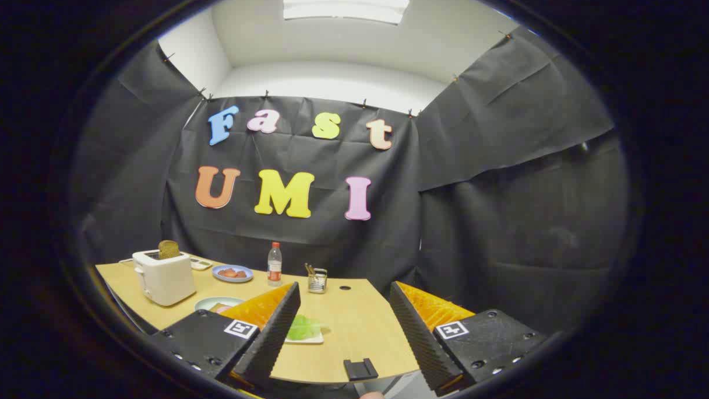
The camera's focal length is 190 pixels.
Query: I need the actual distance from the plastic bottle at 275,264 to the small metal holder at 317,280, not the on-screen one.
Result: approximately 20.0 centimetres
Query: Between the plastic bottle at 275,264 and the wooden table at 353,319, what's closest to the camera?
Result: the wooden table
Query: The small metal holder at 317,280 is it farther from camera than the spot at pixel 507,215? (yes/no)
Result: yes
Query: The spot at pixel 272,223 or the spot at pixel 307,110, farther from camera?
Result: the spot at pixel 307,110
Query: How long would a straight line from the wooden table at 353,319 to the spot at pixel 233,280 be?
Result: approximately 53.3 centimetres
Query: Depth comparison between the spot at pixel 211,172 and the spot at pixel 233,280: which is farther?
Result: the spot at pixel 211,172
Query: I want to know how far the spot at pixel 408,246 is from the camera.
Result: approximately 115.5 centimetres
